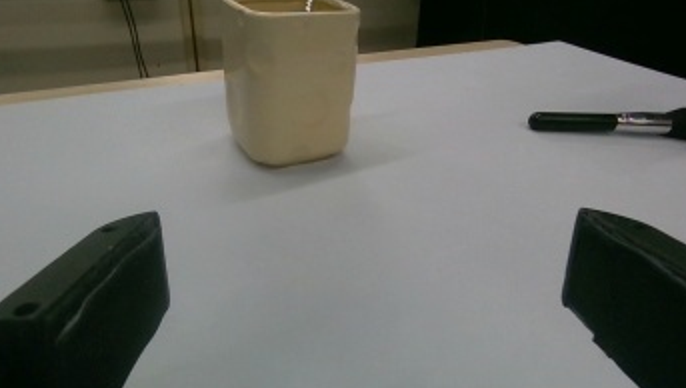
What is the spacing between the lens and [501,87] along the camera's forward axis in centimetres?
51.4

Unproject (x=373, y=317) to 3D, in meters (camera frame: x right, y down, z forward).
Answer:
(0.014, 0.060, 0.213)

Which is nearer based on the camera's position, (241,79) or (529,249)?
(529,249)

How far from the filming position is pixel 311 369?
0.186 m

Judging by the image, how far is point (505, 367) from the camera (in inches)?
7.68

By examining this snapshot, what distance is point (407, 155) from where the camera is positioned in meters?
0.357

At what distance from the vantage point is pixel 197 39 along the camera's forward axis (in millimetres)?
1454

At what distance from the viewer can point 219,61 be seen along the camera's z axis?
5.062ft

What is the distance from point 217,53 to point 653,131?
1405 mm

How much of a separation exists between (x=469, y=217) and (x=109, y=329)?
0.252 metres

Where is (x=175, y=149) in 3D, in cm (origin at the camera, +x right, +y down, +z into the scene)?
(-13.3, -3.6, 33.8)

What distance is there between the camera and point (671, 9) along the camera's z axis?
101.6 centimetres

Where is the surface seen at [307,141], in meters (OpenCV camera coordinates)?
(-0.027, -0.039, 0.318)

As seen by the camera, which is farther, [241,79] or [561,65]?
[561,65]

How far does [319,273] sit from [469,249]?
93 millimetres

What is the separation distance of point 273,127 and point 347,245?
10.1cm

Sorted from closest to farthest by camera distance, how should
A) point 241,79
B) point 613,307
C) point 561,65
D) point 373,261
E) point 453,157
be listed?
point 613,307 < point 373,261 < point 241,79 < point 453,157 < point 561,65

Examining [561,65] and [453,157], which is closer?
[453,157]

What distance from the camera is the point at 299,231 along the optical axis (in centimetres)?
26.4

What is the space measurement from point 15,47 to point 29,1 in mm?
134

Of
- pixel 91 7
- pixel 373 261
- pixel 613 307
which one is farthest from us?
pixel 91 7

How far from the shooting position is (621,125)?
1.357 ft

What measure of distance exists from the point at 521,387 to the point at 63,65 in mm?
1480
